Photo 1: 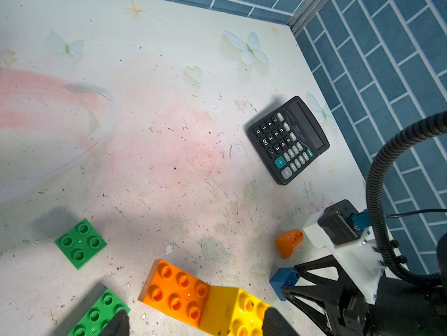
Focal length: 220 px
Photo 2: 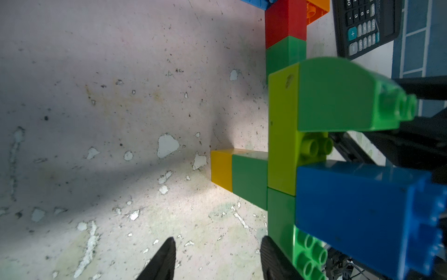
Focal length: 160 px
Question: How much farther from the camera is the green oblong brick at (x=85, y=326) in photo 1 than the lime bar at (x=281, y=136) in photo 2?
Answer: 0.107 m.

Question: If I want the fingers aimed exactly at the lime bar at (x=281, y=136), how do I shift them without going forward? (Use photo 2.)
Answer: 0.036 m to the right, 0.054 m up.

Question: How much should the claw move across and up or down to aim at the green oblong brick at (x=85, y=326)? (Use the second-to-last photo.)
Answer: 0.101 m to the left, 0.106 m down.

